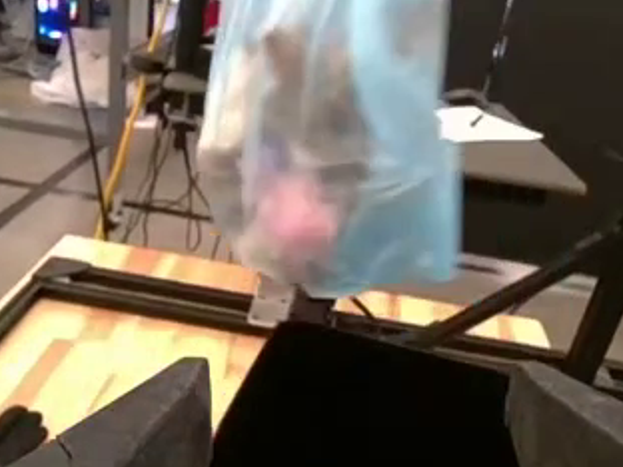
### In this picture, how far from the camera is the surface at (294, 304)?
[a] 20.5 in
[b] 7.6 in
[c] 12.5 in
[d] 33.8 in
d

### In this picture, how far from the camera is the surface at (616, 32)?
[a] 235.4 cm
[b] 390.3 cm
a

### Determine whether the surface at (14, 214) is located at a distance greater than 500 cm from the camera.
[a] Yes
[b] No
b

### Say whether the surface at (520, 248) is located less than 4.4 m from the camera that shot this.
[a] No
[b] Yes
b

